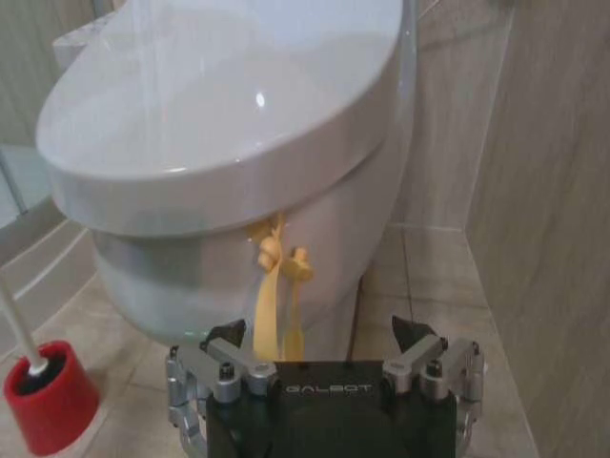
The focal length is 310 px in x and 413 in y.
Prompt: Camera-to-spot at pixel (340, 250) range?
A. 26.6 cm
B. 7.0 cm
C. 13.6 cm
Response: A.

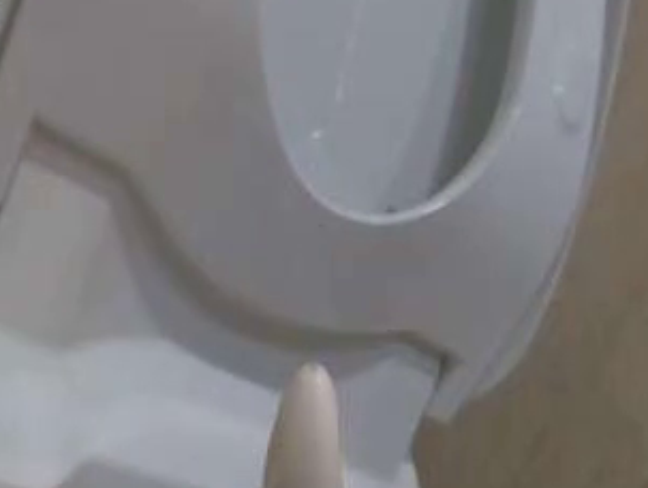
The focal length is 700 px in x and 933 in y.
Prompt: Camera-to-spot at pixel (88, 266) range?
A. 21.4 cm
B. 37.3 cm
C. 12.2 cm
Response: B.

